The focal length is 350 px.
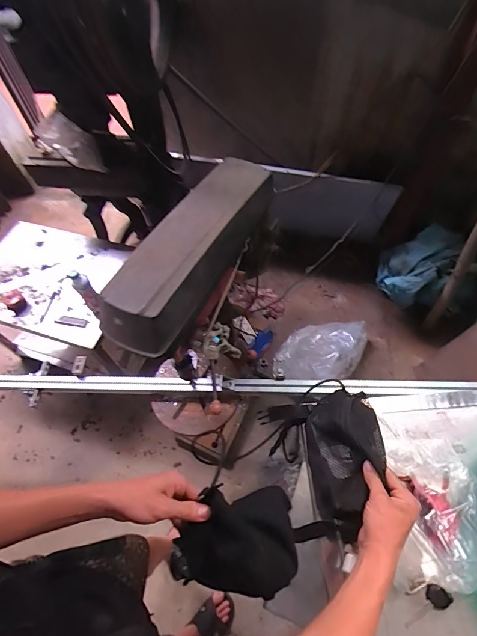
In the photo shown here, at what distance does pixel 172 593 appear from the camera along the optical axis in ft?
3.942

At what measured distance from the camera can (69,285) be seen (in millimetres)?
1261

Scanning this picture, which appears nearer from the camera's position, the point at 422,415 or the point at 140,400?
the point at 422,415

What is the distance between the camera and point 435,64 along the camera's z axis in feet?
3.864

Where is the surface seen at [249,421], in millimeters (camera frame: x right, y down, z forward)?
(46, 423, 1426)

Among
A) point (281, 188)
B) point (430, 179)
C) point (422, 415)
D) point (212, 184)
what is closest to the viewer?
point (422, 415)

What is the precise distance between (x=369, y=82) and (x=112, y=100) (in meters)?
0.865

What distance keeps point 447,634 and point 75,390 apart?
3.385 feet

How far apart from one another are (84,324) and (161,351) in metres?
0.676

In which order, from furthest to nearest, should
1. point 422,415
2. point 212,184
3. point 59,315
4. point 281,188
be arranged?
point 281,188
point 59,315
point 212,184
point 422,415

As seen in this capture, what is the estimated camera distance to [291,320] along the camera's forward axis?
66.39 inches

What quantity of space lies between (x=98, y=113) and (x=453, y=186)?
1572 millimetres

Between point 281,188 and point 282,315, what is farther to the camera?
point 282,315

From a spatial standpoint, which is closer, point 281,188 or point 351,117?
point 351,117

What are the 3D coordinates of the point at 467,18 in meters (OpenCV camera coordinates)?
(0.702, -0.915, 1.064)

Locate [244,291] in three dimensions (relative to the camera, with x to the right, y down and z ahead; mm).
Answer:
(28, -133, 1727)

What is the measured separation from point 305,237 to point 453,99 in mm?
782

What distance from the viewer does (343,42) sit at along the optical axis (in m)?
1.100

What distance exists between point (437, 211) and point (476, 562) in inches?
67.59

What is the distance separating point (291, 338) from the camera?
1.572 metres

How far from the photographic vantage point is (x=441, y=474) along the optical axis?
55.2 cm

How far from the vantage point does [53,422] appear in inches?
59.27

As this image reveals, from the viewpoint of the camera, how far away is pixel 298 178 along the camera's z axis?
1447 millimetres
